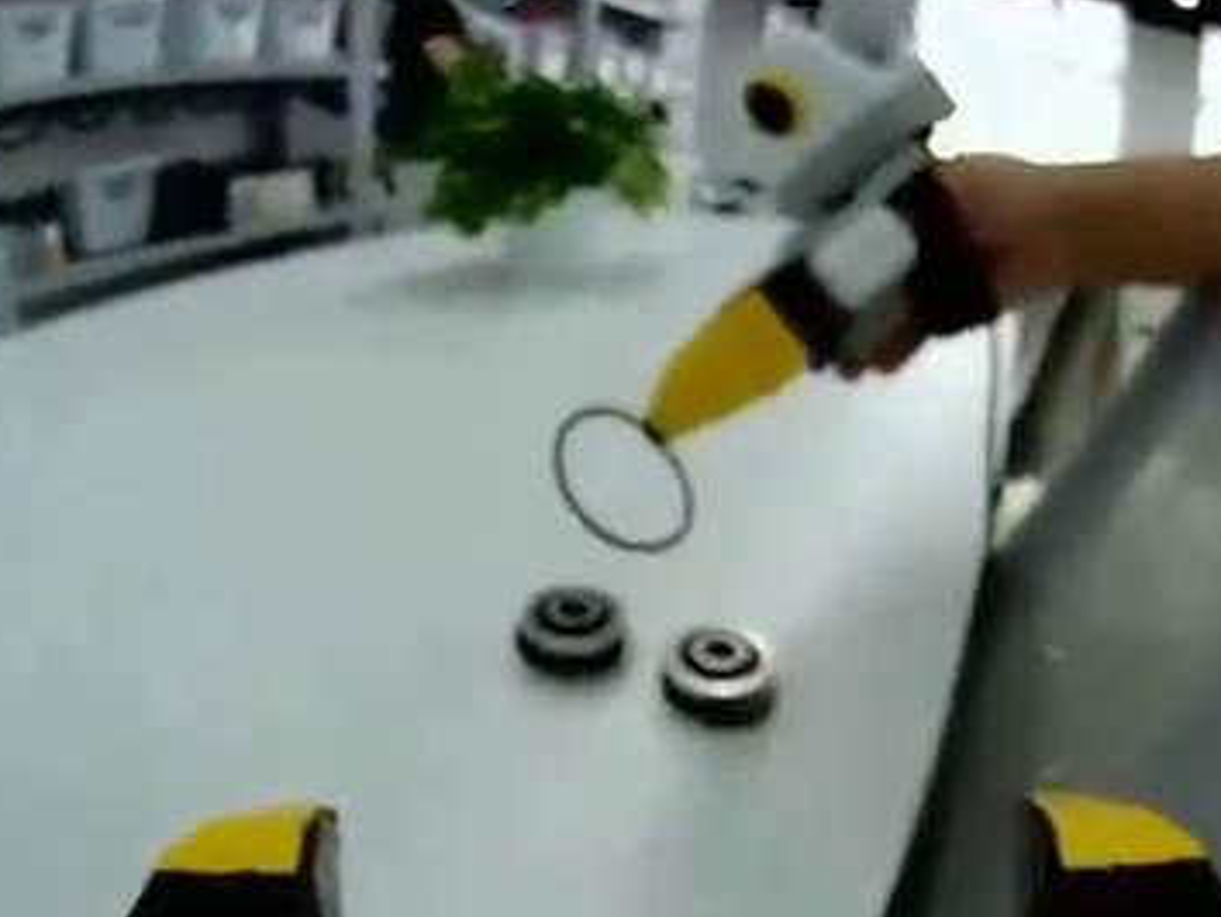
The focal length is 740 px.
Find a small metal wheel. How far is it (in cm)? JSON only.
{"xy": [574, 632], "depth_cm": 27.4}
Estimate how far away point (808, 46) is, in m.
0.225
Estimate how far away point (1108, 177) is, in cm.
25.0
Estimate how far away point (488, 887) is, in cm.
18.9
